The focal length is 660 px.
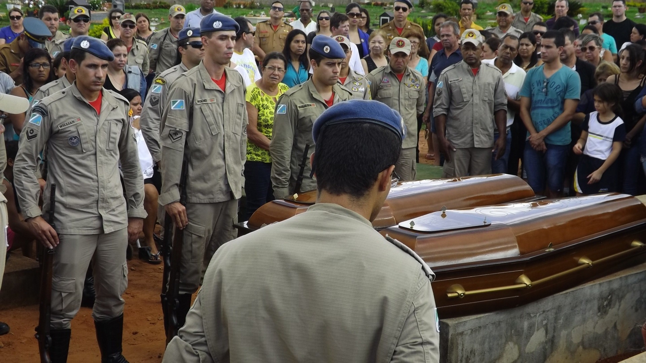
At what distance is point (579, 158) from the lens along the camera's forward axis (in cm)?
614

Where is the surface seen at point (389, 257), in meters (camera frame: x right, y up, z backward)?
(0.14, -0.16, -1.43)

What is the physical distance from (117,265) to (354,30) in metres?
6.01

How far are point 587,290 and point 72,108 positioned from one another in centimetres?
301

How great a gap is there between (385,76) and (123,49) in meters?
2.49

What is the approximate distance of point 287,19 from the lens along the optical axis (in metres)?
11.4

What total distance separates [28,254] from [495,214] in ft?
12.7

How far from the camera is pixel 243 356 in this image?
1.47 meters

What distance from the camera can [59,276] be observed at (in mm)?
3496

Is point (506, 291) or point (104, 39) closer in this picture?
point (506, 291)

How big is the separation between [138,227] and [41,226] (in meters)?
0.64

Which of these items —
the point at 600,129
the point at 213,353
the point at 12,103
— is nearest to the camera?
the point at 213,353

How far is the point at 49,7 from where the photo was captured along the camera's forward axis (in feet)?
25.7

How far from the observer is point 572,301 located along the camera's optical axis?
3.68 m

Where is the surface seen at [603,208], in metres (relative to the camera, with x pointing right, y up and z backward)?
(1.70, -0.16, -4.01)

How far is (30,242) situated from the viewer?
5.15 meters

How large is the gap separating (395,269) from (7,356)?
3521mm

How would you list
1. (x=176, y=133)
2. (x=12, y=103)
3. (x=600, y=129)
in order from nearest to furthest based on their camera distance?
1. (x=12, y=103)
2. (x=176, y=133)
3. (x=600, y=129)

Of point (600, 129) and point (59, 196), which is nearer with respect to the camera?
point (59, 196)

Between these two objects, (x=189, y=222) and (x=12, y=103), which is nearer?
(x=12, y=103)

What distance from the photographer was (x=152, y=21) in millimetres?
16891

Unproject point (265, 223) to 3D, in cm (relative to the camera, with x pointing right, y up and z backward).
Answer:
(-34, -24, -390)

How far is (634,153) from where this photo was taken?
5.77 m
